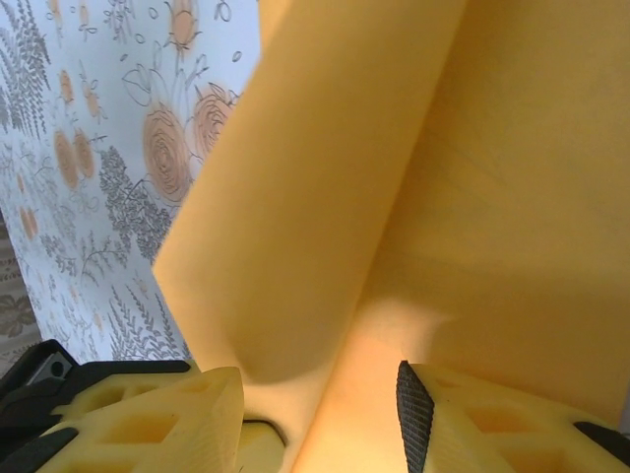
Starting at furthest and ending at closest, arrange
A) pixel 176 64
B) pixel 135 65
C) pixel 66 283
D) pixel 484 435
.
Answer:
pixel 66 283 → pixel 135 65 → pixel 176 64 → pixel 484 435

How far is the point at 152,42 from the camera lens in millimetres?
148

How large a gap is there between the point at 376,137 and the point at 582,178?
37 mm

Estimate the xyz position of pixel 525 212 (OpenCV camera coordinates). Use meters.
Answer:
(0.040, -0.005, 0.073)

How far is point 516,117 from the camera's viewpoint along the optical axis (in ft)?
0.230

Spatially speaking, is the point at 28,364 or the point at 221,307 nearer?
the point at 221,307

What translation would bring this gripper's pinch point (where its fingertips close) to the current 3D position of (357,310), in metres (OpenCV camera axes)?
(0.010, -0.014, 0.016)

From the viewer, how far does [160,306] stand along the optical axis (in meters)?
0.211

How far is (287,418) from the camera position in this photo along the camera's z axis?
113mm

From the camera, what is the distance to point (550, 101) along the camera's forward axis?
0.066 metres

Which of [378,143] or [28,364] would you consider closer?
[378,143]

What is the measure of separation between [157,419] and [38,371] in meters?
0.113

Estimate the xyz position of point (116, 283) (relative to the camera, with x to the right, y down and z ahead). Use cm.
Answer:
(-13.3, 3.1, 25.3)

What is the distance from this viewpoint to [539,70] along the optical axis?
6.6 centimetres

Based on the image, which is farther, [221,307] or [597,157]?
[221,307]

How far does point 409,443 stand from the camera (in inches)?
3.33

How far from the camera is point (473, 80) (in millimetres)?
73

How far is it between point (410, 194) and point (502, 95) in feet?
0.091

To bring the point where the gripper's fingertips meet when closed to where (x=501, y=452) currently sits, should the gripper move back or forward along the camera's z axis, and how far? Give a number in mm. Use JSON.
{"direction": "back", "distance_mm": 36}

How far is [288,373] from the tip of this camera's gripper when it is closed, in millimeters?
13

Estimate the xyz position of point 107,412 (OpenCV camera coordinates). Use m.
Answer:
(-0.037, 0.031, 0.068)

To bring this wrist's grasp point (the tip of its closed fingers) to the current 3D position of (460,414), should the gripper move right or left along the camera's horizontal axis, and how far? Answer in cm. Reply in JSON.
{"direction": "right", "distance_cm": 2.3}

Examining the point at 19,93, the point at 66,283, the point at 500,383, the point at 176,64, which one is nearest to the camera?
the point at 500,383

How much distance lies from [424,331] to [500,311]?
20mm

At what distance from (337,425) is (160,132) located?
0.134 meters

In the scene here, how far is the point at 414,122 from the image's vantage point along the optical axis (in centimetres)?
8.1
